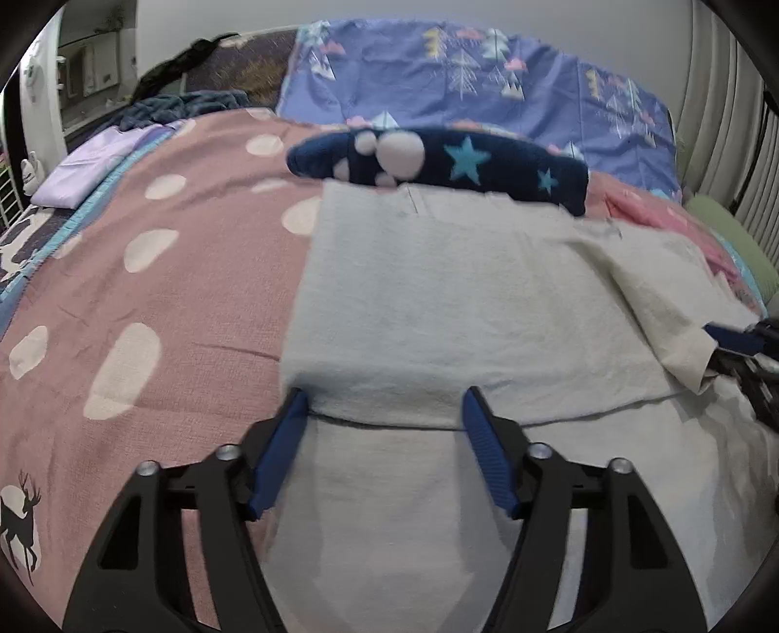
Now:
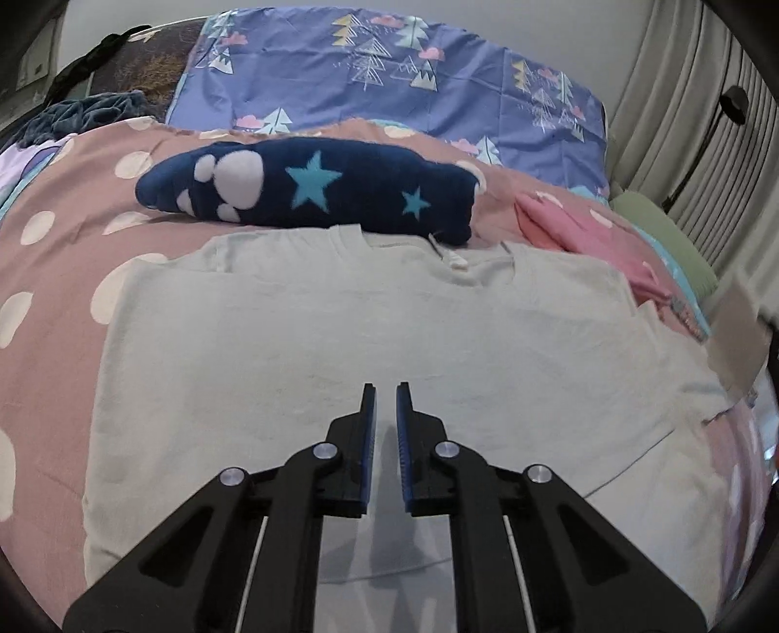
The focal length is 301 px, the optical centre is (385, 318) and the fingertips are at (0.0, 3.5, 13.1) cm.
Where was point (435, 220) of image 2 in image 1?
[561, 195]
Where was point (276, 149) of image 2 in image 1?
[429, 132]
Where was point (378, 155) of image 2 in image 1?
[513, 143]
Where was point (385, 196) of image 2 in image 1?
[525, 173]
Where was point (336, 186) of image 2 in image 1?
[486, 164]
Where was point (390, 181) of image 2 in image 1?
[528, 162]
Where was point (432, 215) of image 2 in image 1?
[559, 191]
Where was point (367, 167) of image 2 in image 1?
[509, 151]
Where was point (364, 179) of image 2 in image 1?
[508, 160]
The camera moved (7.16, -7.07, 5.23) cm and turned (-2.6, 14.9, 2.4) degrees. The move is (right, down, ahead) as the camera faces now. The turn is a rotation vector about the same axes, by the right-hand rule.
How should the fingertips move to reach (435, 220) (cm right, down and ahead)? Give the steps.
Same point in image 1: (561, 195)
Lens distortion: too large to triangulate
Depth by eye ≈ 25.7 cm
Right of the camera ≈ 4.4 cm
Down from the camera ≈ -8.7 cm
From the fingertips = (right, down, depth) - fingertips = (4.4, -8.7, 25.7) - (0.0, 3.5, 13.1) = (4.4, -12.2, 12.6) cm
Between the fingers? no
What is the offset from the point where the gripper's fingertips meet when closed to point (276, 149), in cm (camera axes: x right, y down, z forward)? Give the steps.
Same point in image 1: (429, 132)
Lens distortion: too large to triangulate
Depth by eye ≈ 24.5 cm
Right of the camera ≈ -10.6 cm
Down from the camera ≈ -16.4 cm
From the fingertips = (right, down, depth) - fingertips = (-10.6, -16.4, 24.5) - (0.0, 3.5, 13.1) = (-10.6, -19.9, 11.4) cm
Between the fingers? no
